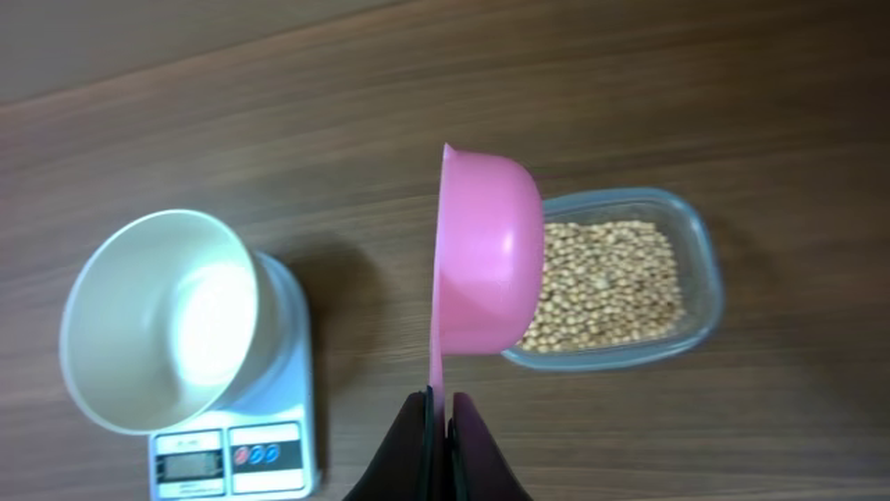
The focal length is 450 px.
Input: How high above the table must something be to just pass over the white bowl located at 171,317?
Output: It reaches 10.4 centimetres.
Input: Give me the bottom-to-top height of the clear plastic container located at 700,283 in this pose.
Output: It stands 7.5 centimetres high.
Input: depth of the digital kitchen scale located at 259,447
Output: It's about 37.8 centimetres away.
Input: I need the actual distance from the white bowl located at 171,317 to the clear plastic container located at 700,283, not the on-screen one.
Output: I'd say 43.1 centimetres.
